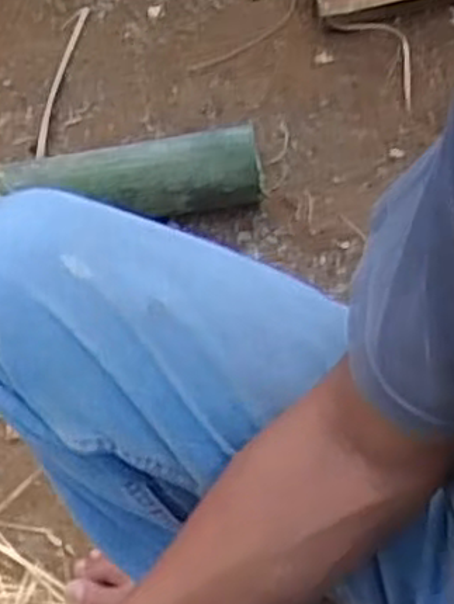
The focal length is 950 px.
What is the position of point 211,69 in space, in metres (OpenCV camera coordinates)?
(-0.018, -0.271, 1.102)

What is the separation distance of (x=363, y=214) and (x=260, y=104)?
0.188m

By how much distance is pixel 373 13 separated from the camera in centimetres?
108.5

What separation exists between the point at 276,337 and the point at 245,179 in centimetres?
45.9

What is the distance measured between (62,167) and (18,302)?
479 millimetres

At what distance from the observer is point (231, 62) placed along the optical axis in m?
1.106

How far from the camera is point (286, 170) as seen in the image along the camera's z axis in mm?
1019

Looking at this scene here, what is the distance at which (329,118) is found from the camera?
1.051 metres

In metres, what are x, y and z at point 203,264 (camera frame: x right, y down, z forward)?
(-0.014, -0.021, 0.531)

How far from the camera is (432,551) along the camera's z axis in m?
0.533

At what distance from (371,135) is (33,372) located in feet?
2.078

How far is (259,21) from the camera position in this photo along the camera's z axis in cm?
113.7

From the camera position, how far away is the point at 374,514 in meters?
0.478

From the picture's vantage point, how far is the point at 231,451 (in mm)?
529

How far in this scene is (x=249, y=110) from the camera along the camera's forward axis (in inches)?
42.02

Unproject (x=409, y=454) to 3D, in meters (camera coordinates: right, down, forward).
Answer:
(0.087, 0.073, 0.463)

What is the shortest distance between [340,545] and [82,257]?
0.197 m

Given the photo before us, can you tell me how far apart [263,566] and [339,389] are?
0.101 m
